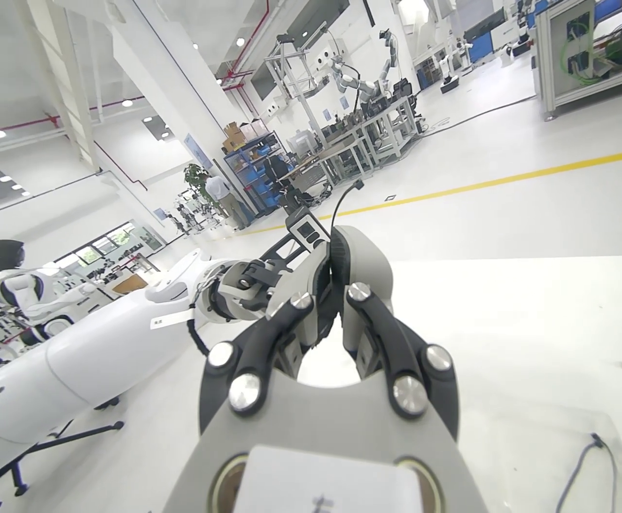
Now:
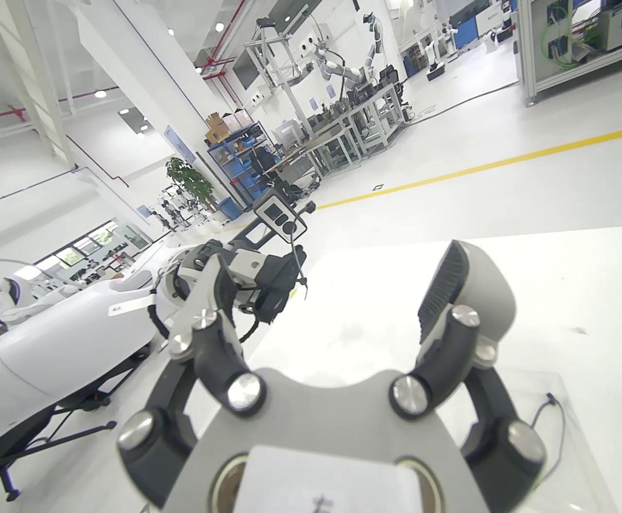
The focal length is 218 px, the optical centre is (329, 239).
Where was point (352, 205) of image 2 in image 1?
[364, 215]
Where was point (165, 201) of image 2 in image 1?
[181, 205]
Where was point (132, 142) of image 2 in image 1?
[153, 148]
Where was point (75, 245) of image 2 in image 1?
[93, 244]
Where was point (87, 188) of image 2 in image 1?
[109, 191]
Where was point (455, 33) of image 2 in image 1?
[470, 48]
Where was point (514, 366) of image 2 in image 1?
[553, 401]
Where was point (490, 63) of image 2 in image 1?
[505, 77]
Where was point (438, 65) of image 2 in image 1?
[452, 78]
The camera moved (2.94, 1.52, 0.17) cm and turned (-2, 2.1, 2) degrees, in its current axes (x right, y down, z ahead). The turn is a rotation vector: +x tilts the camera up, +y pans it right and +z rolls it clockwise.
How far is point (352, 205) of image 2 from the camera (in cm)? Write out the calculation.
Same point in image 1: (364, 215)
Lens distortion: small
Corrected for the turn = (364, 215) rotated by (2, -2.1, -2) degrees = (355, 206)
Shift in x = 355 − 352 = 3 px, too small to triangulate
Depth by eye ≈ 267.5 cm
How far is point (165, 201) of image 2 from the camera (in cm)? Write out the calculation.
Same point in image 1: (181, 205)
Lens distortion: small
Corrected for the turn = (181, 205) rotated by (2, -2.1, -2) degrees = (167, 202)
Shift in x = 167 − 165 = 2 px, too small to triangulate
Depth by eye ≈ 574.3 cm
